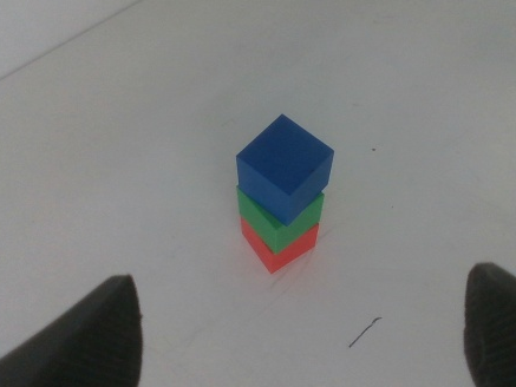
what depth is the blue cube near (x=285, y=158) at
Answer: 37.6 centimetres
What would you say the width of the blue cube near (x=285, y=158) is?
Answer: 6.2 centimetres
